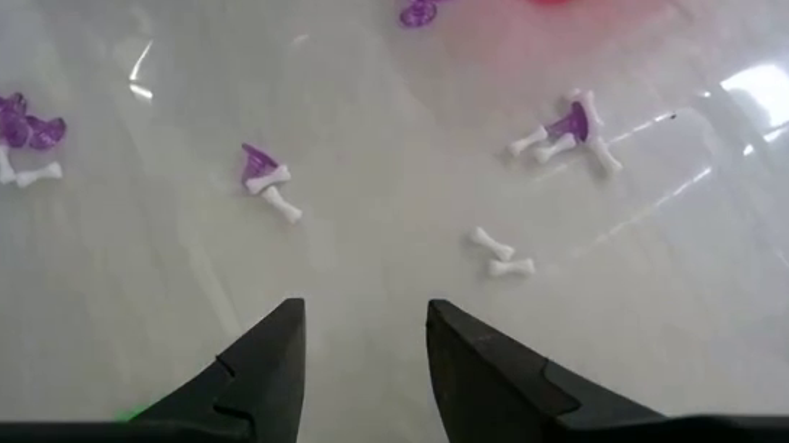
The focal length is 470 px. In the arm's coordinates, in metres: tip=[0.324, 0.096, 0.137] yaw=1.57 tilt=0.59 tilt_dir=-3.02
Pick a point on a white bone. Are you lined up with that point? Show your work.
White bone: pixel (481, 236)
Where the gripper would land: (376, 340)
Error right in the picture ≈ 0.058 m
Error up in the picture ≈ 0.056 m
Picture right, in the arm's axes = (cos(yaw), sin(yaw)) = (cos(1.57), sin(1.57)) = (0.001, 1.000)
Picture up, in the arm's axes = (-sin(yaw), cos(yaw)) = (-1.000, 0.001)
Move = error right × picture right + error up × picture up = 0.058 × (0.001, 1.000) + 0.056 × (-1.000, 0.001) = (-0.056, 0.058) m
Target = tip + move = (0.324, 0.096) + (-0.056, 0.058) = (0.268, 0.154) m
Length of the move = √((-0.056)² + 0.058²) = 0.081 m
Lined up (within 0.02 m)? 0.081 ≥ 0.02, so no
